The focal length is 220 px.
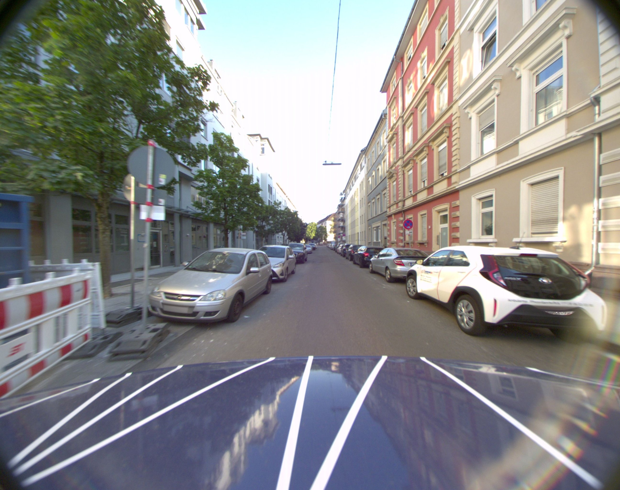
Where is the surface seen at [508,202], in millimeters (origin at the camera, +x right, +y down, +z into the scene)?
(7260, -1653, 8019)

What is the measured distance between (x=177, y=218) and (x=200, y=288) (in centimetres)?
1169

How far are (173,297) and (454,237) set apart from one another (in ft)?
40.5

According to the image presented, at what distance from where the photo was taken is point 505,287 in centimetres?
330

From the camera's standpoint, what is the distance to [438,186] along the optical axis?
12689 mm

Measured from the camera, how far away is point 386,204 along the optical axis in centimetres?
2288

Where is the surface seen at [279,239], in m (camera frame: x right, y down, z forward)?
(-7.60, -1.77, 51.24)

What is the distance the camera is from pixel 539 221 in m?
7.06

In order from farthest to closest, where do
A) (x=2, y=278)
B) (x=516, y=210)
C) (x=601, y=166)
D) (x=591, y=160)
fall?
(x=516, y=210) → (x=591, y=160) → (x=601, y=166) → (x=2, y=278)

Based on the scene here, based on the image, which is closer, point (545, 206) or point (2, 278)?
point (2, 278)

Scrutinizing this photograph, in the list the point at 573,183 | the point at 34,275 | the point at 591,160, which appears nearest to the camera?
the point at 34,275

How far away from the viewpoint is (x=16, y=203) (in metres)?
4.07

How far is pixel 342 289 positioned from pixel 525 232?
21.3ft

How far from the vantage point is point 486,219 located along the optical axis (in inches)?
383

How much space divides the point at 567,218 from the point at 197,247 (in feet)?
64.9

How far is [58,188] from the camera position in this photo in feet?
12.8

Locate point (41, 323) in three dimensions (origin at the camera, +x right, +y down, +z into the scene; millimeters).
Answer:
(-2928, 820, 2361)

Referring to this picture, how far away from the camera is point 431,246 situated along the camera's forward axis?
13.7 meters

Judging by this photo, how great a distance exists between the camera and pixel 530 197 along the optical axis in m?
7.28

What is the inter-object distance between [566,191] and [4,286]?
11.7m

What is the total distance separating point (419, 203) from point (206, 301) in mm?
14840

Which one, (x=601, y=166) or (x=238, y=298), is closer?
(x=238, y=298)

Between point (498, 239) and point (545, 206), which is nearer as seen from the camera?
point (545, 206)
